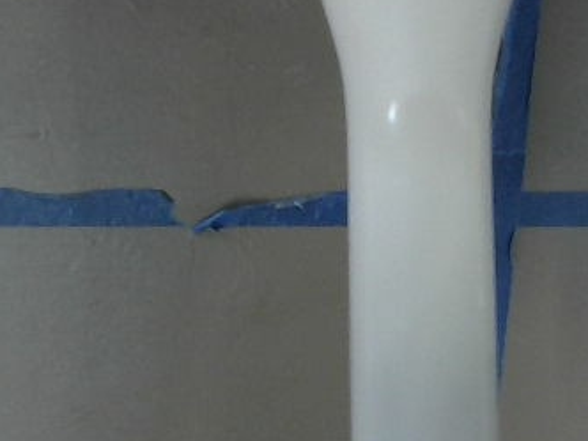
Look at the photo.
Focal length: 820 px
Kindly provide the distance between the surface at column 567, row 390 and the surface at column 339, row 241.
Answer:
Best guess: 3.1 inches.
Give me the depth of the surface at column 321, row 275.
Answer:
The surface at column 321, row 275 sits about 8.4 inches away.
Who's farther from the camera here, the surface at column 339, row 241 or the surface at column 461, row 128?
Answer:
The surface at column 339, row 241 is the more distant one.
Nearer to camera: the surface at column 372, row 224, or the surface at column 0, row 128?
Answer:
The surface at column 372, row 224.
